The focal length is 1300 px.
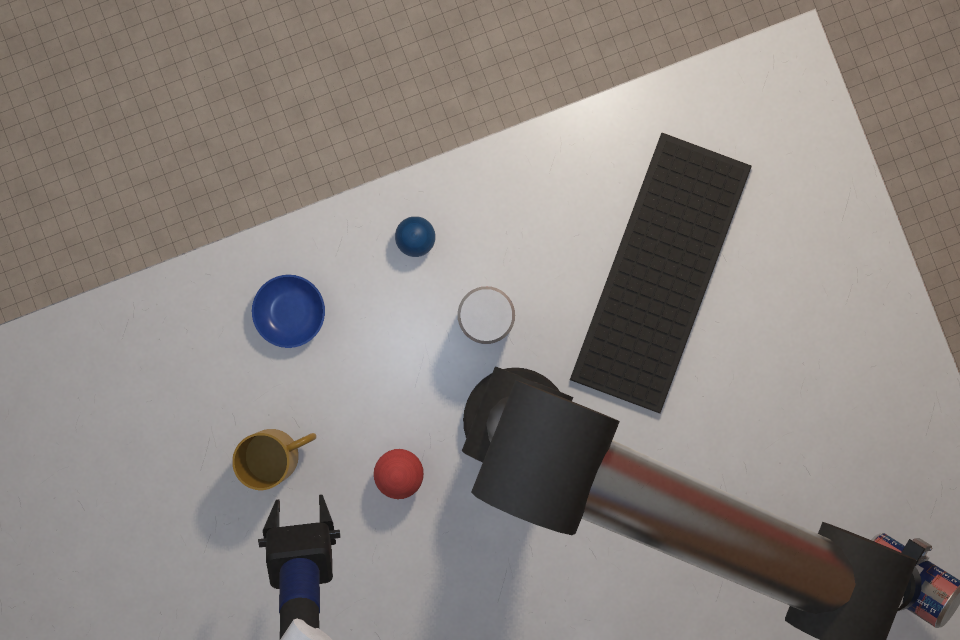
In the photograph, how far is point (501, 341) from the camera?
5.817 ft

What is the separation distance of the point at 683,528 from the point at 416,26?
5.539ft

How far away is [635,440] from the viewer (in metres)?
1.77

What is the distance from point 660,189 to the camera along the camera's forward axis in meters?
1.76

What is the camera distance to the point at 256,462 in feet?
5.79

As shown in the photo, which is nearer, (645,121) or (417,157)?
(645,121)

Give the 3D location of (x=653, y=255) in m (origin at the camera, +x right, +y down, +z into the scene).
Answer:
(0.234, -0.087, 1.761)

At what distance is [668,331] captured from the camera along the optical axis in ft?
5.76

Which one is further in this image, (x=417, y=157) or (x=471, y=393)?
(x=417, y=157)

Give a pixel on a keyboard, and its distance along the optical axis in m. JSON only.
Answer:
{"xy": [660, 272], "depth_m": 1.761}

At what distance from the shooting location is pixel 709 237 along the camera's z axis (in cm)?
175.8

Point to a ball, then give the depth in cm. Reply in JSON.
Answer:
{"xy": [415, 236], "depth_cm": 172.1}

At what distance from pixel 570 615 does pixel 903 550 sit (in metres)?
0.45

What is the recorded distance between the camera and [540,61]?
2722 mm

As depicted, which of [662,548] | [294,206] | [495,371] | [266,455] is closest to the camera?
[662,548]

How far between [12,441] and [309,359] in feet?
1.37

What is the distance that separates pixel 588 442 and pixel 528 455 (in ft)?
0.19

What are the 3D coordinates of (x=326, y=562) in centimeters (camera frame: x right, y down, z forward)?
(-17.7, 28.0, 150.6)

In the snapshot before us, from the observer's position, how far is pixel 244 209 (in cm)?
271.7
